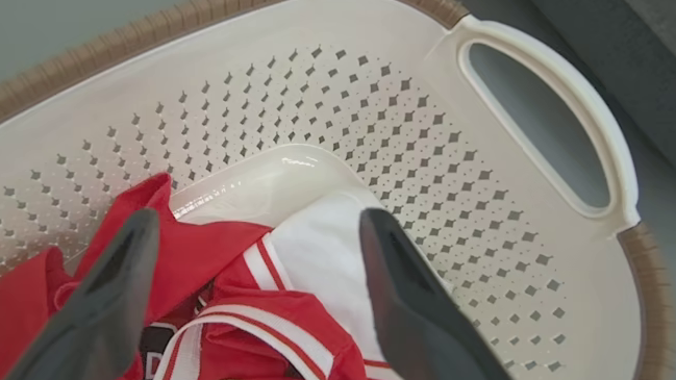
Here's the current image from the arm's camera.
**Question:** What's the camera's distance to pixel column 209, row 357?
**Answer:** It's roughly 23.8 cm from the lens.

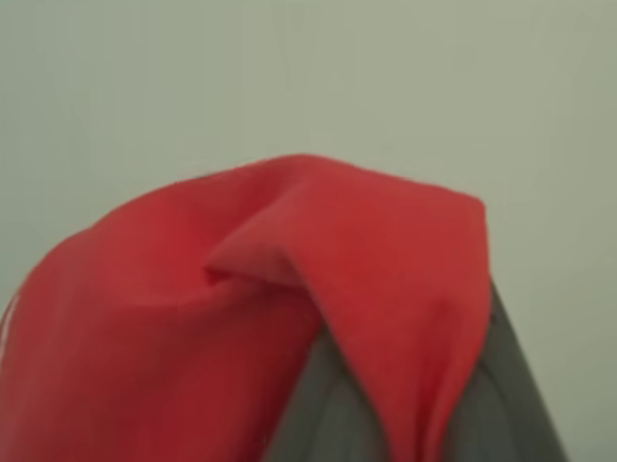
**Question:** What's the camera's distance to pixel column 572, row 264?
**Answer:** It's roughly 51.1 cm from the lens.

